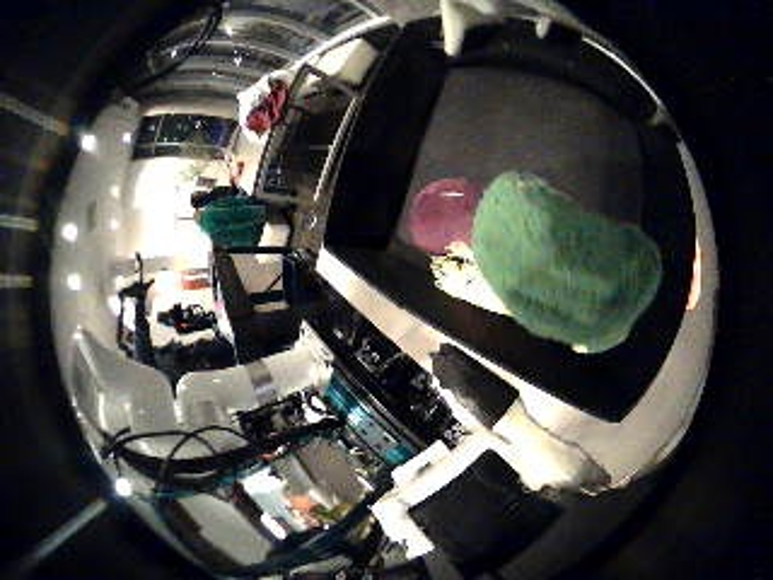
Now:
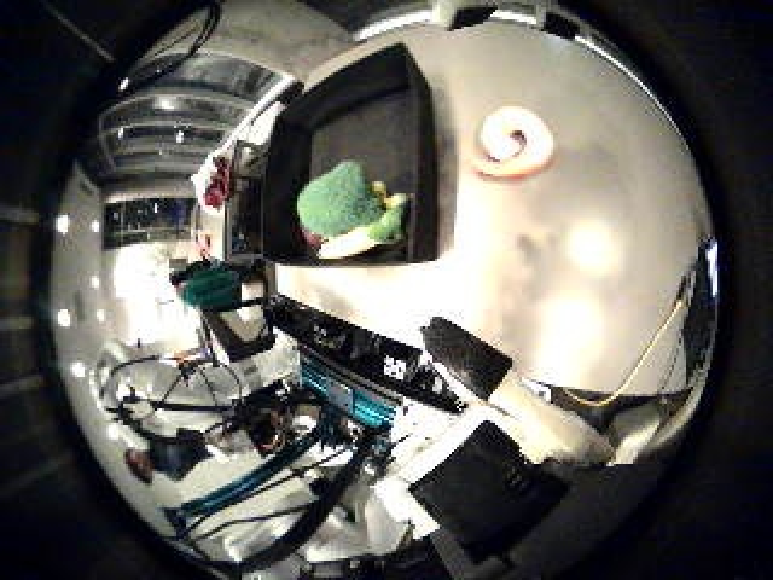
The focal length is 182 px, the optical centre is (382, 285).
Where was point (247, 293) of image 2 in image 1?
[268, 238]
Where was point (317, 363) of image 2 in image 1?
[356, 395]
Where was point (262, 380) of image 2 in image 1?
[275, 393]
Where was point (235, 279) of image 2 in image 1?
[259, 214]
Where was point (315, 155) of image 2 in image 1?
[447, 101]
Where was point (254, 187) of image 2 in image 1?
[307, 122]
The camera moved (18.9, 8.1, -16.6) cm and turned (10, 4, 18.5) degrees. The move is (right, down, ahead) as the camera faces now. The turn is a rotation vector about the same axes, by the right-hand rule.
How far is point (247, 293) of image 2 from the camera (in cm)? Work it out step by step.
In image 1: (268, 238)
Lens distortion: too large to triangulate
Estimated depth: about 174.5 cm
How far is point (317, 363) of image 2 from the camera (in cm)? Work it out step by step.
In image 1: (356, 395)
Lens distortion: too large to triangulate
Estimated depth: about 46.7 cm
